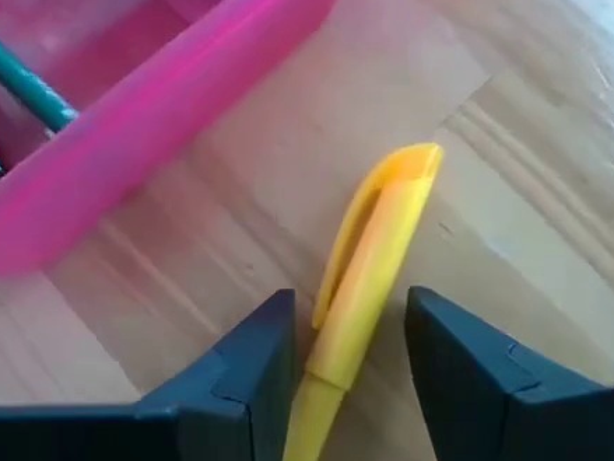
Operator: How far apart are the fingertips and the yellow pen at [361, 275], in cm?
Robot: 1.0 cm
